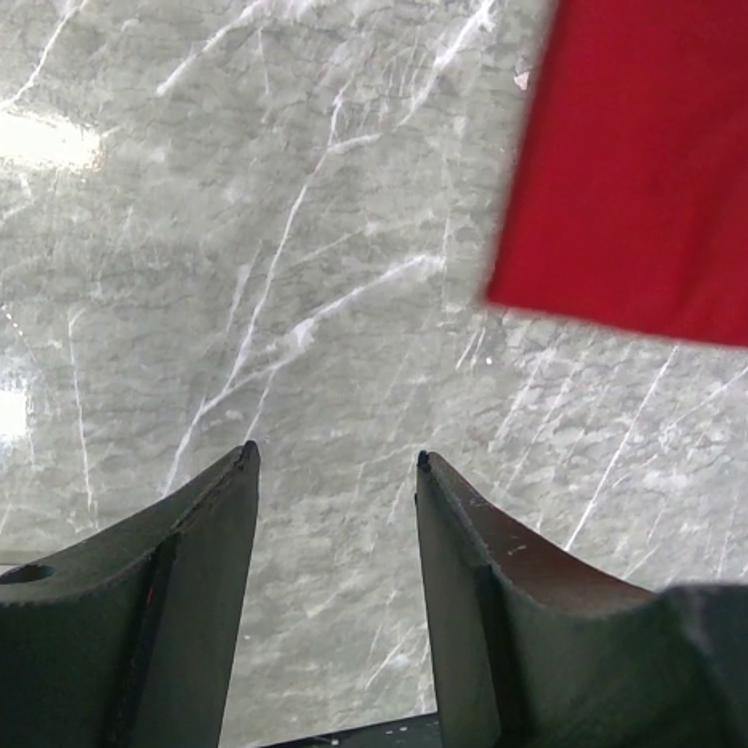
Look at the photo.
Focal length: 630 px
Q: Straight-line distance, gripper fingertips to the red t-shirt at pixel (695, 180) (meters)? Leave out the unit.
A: 0.327
